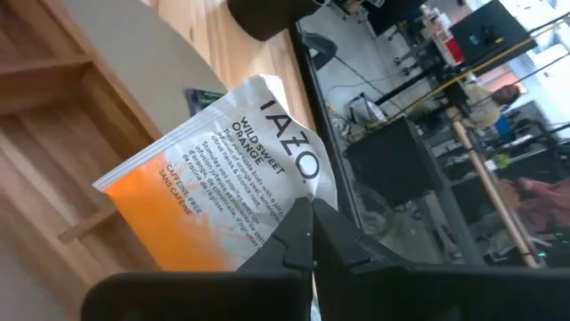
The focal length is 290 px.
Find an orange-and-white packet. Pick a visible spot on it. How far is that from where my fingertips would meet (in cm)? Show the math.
Where the fingertips would meet: at (310, 211), depth ~ 10.9 cm
Orange-and-white packet: at (205, 191), depth ~ 10.8 cm
Forward = object depth - fingertip depth = 10.8 - 10.9 = -0.1 cm
Right of the fingertips ~ -4.0 cm
Down from the fingertips ~ -0.8 cm
Straight-line distance = sqrt(forward**2 + right**2 + down**2) = sqrt((-0.1)**2 + (-4.0)**2 + (-0.8)**2) = 4.1 cm
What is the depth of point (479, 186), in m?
2.277
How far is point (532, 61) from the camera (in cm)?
277.8
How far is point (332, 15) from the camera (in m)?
3.867
